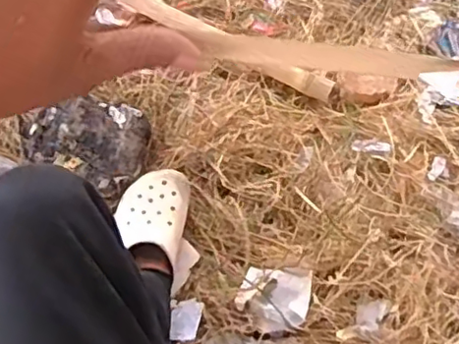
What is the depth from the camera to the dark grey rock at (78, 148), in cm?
98.1
